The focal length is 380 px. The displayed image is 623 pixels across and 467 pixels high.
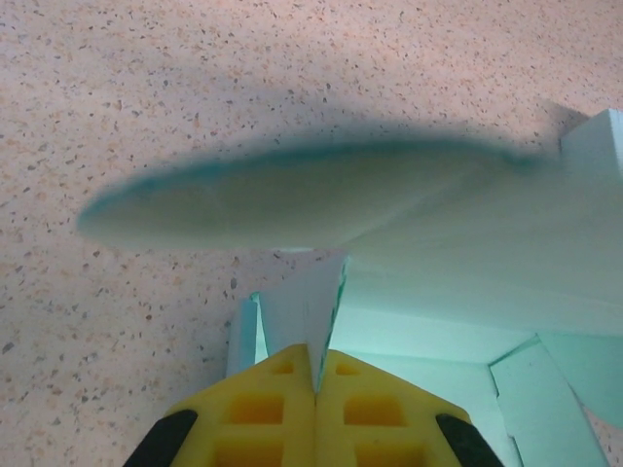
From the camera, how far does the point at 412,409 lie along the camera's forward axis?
2.54 inches

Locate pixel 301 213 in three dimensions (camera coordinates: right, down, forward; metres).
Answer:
(-0.006, -0.011, 0.208)

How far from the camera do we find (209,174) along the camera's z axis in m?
0.203

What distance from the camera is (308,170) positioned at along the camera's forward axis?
21.8 cm

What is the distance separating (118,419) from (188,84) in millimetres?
174

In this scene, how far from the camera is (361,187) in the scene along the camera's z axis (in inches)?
8.56

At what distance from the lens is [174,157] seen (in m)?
0.200

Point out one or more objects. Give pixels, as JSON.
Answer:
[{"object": "thin upright paper panel", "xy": [317, 302]}]

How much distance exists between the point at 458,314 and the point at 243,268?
107mm

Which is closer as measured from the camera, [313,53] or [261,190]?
[261,190]

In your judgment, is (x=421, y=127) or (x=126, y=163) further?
(x=421, y=127)

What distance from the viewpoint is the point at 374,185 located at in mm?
219

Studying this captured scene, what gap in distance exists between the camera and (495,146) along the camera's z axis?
0.892ft

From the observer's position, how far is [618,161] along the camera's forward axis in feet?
0.797

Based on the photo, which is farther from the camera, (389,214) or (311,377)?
(389,214)

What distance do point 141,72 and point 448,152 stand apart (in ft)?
0.619

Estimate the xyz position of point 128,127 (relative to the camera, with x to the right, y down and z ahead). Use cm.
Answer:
(-9.6, -5.5, 19.8)

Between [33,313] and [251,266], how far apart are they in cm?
9.6
